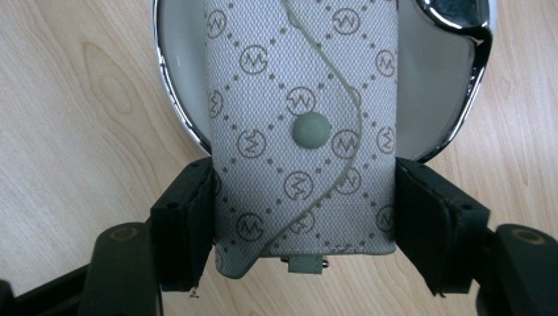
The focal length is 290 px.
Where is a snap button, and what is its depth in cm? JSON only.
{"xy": [303, 132], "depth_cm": 7.9}
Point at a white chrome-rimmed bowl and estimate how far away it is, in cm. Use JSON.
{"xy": [174, 99], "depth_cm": 11.8}
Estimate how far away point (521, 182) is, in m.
0.275
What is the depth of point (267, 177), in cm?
8.1
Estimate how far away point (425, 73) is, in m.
0.126
